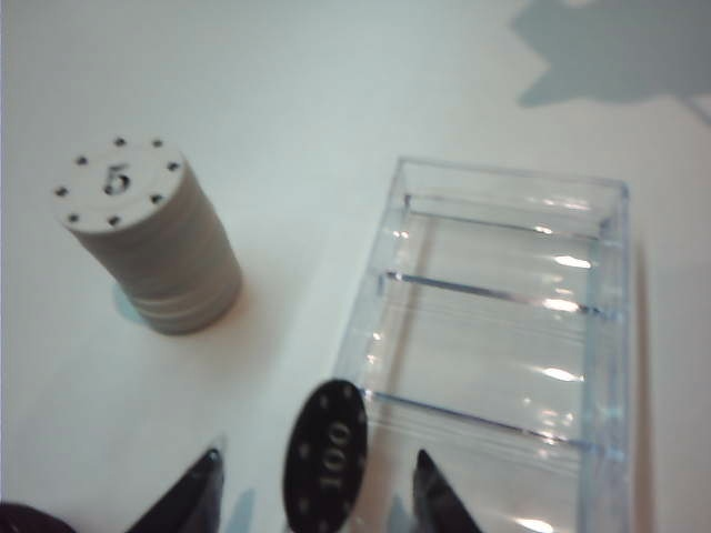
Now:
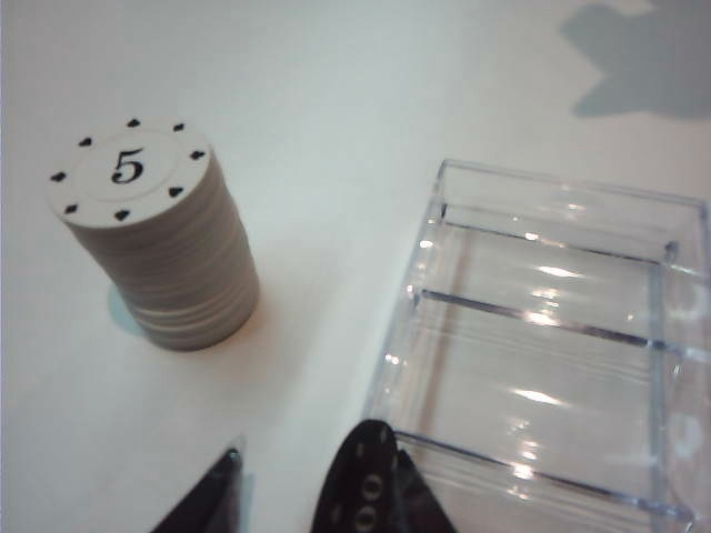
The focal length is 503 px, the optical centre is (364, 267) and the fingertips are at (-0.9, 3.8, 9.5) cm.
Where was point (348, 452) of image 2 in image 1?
[314, 403]
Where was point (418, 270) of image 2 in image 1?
[382, 256]
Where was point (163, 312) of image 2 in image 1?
[157, 301]
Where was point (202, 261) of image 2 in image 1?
[185, 257]
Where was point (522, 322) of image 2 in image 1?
[475, 297]
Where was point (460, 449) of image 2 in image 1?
[418, 402]
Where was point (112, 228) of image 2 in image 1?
[106, 232]
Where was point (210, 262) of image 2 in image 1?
[191, 257]
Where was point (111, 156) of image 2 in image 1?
[103, 171]
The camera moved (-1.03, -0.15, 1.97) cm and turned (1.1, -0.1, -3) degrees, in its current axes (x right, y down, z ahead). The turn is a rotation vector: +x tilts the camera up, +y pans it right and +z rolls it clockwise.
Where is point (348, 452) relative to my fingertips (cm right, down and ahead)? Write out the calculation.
Match in image 1: (314, 403)
Lens distortion: small
With the camera's turn undone = (314, 403) rotated by (-1.1, 0.1, 3) degrees = (307, 411)
Disparity in x = 307 − 348 = -41 px
Pixels from centre = 307 − 364 = -57 px
Depth = (focal length × move right − pixels from centre × move ahead) ÷ disparity = (503 × (-1.03) − (-57) × 1.97) ÷ (-41) = (-518.09 − (-112.29)) ÷ (-41) = -405.8 ÷ (-41) = 9.9 cm
Right of the camera = (x − centre x) × depth ÷ focal length = (348 − 364) × 9.9 ÷ 503 = -0.3 cm
Down from the camera = (y − centre y) × depth ÷ focal length = (452 − 267) × 9.9 ÷ 503 = 3.6 cm
Offset = (right, down, depth) − fingertips = (-0.3, 3.6, 9.9) − (-0.9, 3.8, 9.5) = (0.6, -0.2, 0.4) cm
Would closing now pinch that exact spot? yes
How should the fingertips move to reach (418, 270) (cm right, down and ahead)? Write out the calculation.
Match in image 1: (382, 256)
Lens distortion: small
With the camera's turn undone = (382, 256) rotated by (-1.1, 0.1, 3) degrees = (383, 267)
Disparity in x = 383 − 418 = -35 px
Pixels from centre = 383 − 364 = 19 px
Depth = (focal length × move right − pixels from centre × move ahead) ÷ disparity = (503 × (-1.03) − 19 × 1.97) ÷ (-35) = (-518.09 − 37.43) ÷ (-35) = -555.52 ÷ (-35) = 15.9 cm
Right of the camera = (x − centre x) × depth ÷ focal length = (418 − 364) × 15.9 ÷ 503 = 1.7 cm
Down from the camera = (y − centre y) × depth ÷ focal length = (270 − 267) × 15.9 ÷ 503 = 0.1 cm
Offset = (right, down, depth) − fingertips = (1.7, 0.1, 15.9) − (-0.9, 3.8, 9.5) = (2.6, -3.7, 6.4) cm
Would closing now pinch that exact spot? no
